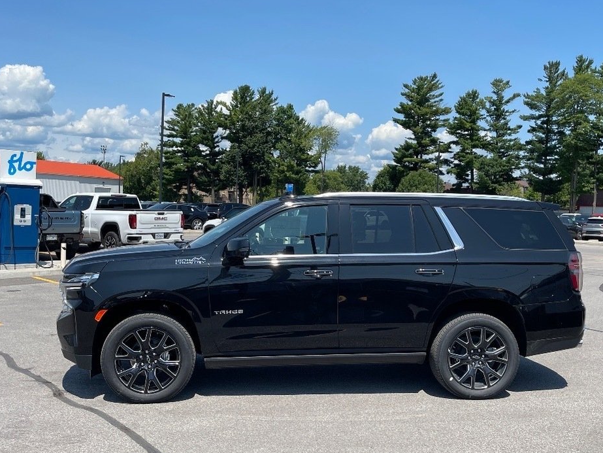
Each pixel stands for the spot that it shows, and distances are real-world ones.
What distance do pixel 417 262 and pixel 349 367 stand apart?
1721 mm

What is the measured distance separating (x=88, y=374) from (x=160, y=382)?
1263mm

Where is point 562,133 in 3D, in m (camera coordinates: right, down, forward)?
(26.45, -9.46, 64.20)

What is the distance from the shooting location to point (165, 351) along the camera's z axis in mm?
5491

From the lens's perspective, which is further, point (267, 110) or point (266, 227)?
point (267, 110)

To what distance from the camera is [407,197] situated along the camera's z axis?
6.01m

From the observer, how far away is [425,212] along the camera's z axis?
5.95 metres

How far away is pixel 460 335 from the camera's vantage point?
5.74 m

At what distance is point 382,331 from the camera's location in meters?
5.64

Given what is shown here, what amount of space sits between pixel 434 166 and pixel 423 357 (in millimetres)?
68638

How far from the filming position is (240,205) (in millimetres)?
41677

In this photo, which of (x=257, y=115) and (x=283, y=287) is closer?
(x=283, y=287)

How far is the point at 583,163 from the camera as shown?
61474 millimetres

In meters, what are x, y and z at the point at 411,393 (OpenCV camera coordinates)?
(1.02, 1.55, 5.90)

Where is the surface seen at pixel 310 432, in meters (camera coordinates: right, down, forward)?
(0.07, 1.56, 4.82)

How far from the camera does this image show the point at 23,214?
47.3 ft

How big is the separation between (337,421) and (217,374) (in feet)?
5.90

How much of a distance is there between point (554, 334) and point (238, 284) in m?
2.97

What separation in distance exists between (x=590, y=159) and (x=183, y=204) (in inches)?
1605

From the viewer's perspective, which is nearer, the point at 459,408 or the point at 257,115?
the point at 459,408

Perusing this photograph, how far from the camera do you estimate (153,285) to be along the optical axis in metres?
5.41
